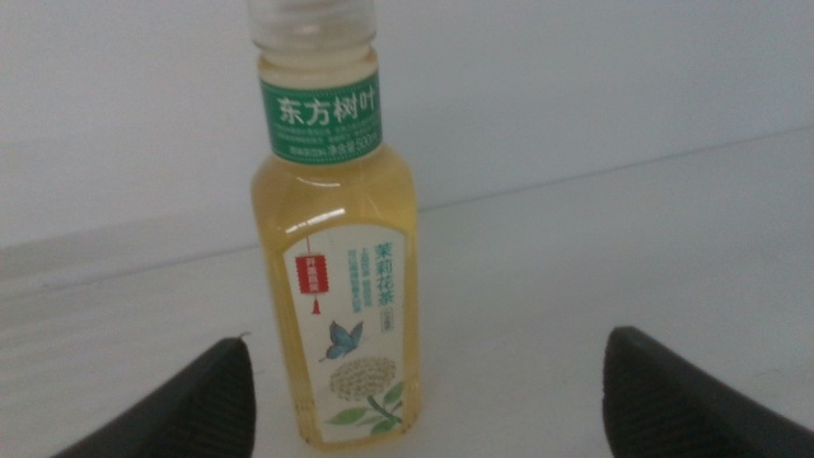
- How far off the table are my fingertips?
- 0.152 m
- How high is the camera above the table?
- 0.245 m
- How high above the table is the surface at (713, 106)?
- 0.043 m
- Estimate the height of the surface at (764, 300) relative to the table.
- 0.000 m
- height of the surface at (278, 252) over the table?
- 0.119 m
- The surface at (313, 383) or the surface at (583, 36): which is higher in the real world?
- the surface at (583, 36)
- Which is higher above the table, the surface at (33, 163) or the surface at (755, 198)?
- the surface at (33, 163)
